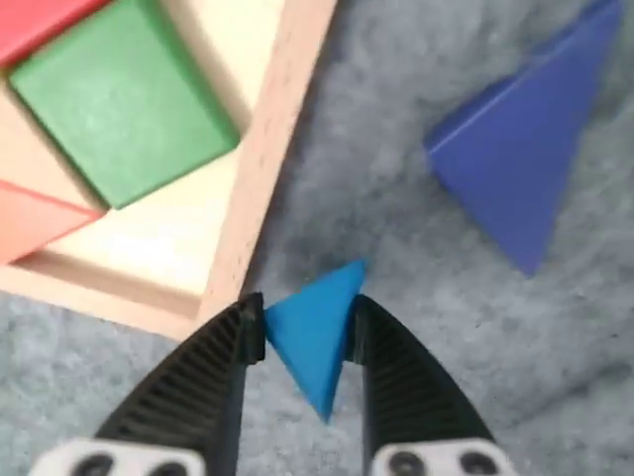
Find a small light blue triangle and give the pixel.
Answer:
(312, 332)

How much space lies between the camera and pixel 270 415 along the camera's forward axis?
15.9 centimetres

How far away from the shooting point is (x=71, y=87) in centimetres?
9.6

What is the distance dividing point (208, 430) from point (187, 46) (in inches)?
3.13

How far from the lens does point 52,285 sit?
12.3cm

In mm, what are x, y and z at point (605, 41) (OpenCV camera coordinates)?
(56, -40, 90)

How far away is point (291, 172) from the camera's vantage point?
115mm

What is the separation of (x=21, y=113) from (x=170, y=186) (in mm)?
36

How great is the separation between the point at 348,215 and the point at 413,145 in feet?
0.083

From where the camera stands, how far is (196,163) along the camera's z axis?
0.337ft

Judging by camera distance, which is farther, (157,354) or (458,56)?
(157,354)

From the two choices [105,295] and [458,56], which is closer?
[458,56]

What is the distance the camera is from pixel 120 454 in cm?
7.1

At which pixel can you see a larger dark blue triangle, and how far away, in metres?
(520, 174), 0.104 metres

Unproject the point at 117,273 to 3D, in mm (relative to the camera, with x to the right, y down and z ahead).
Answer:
(-60, 10, 129)

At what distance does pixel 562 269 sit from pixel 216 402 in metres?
0.099

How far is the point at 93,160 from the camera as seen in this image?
10.4 centimetres

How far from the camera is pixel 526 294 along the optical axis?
0.429 ft

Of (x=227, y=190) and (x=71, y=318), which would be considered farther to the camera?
(x=71, y=318)
